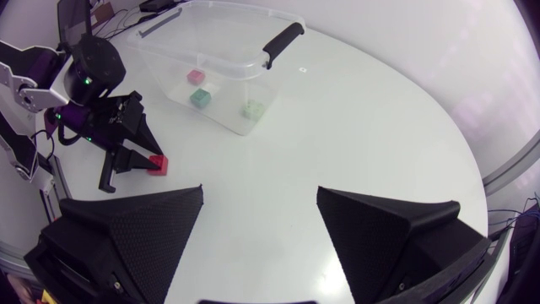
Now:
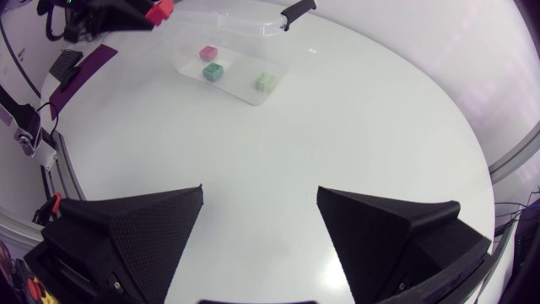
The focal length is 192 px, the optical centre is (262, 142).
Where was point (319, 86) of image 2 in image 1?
[308, 110]
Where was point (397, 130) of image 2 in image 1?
[388, 153]
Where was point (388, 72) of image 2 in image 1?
[381, 88]
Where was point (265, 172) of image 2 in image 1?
[252, 204]
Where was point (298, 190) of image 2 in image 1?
[284, 221]
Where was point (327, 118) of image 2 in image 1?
[315, 146]
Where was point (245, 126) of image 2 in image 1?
[233, 157]
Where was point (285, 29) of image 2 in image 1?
[268, 68]
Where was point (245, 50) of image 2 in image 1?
[228, 86]
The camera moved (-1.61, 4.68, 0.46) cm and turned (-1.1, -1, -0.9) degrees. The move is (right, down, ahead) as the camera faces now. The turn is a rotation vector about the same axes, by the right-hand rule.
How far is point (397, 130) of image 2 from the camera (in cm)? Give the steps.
Same point in image 1: (388, 153)
Lens distortion: too large to triangulate
Estimated depth ~ 33.5 cm
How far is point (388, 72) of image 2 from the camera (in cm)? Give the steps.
Same point in image 1: (381, 88)
Lens distortion: too large to triangulate
Estimated depth ~ 43.5 cm
